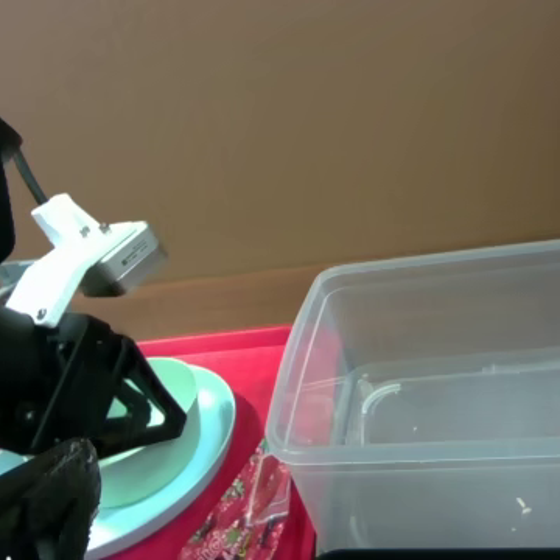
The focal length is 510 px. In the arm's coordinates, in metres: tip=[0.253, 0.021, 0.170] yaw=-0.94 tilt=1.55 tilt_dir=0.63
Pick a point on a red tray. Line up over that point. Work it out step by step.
Red tray: at (240, 355)
Where the gripper would land: below the picture
Offset right in the picture ~ -0.127 m
Offset up in the picture ~ 0.321 m
Picture right, in the arm's axes = (cos(yaw), sin(yaw)) = (cos(-0.94), sin(-0.94)) = (0.590, -0.808)
Picture up, in the arm's axes = (-sin(yaw), cos(yaw)) = (0.808, 0.590)
Move = offset right * picture right + offset up * picture up = -0.127 * (0.590, -0.808) + 0.321 * (0.808, 0.590) = (0.184, 0.292) m
New position = tip + move = (0.253, 0.021) + (0.184, 0.292) = (0.437, 0.313) m
Length of the move = sqrt(0.184**2 + 0.292**2) = 0.345 m
Lined up to begin with (within 0.02 m)? 0.345 >= 0.02, so no
